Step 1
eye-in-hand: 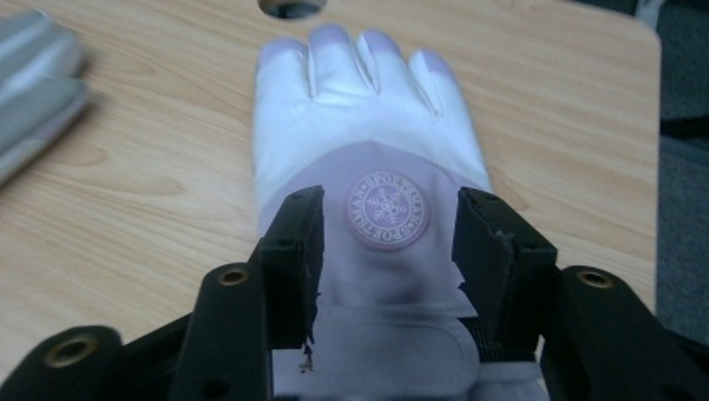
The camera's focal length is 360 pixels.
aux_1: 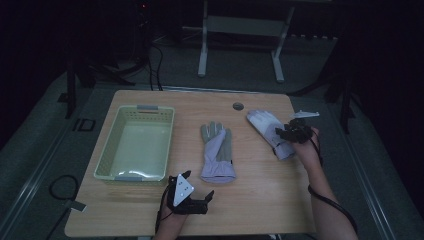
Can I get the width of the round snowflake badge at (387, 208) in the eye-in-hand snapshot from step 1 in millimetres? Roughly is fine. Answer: 28
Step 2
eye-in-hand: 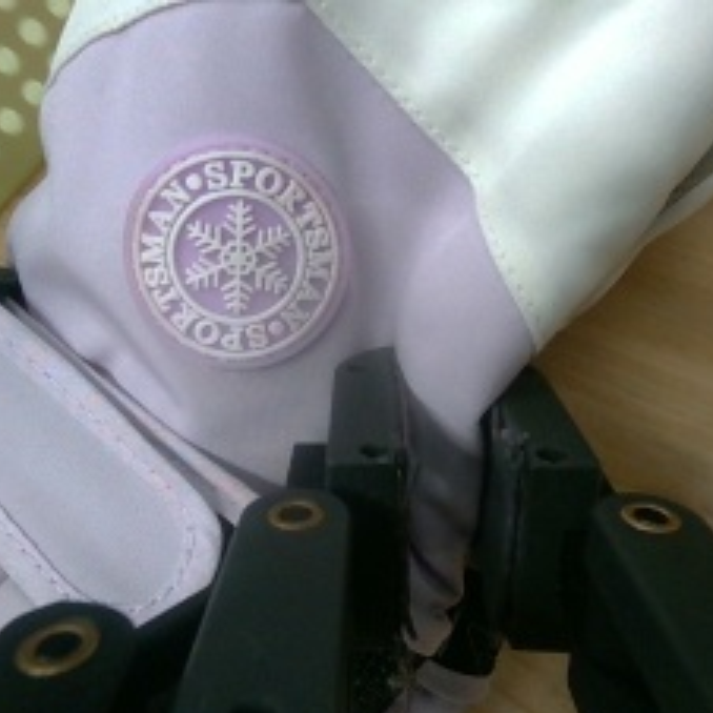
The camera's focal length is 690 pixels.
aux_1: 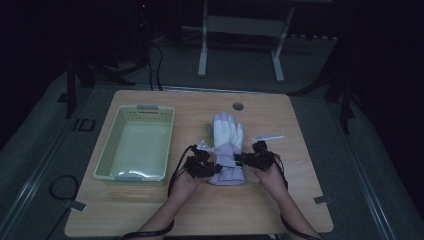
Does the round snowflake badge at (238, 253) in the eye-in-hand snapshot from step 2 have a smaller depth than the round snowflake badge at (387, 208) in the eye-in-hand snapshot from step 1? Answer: Yes.
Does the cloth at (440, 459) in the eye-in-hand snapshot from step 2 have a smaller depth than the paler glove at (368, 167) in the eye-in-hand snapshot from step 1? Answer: Yes.
